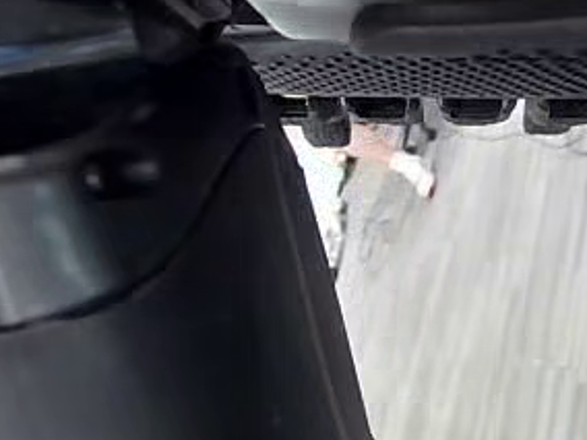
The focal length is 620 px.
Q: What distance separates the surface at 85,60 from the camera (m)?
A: 0.054 m
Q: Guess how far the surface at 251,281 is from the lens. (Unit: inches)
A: 2.3 in
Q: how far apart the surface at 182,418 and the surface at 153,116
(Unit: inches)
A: 1.0 in
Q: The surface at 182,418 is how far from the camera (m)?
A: 0.053 m
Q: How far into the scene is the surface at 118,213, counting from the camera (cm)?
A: 4.9 cm
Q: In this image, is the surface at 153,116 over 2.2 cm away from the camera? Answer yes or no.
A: yes
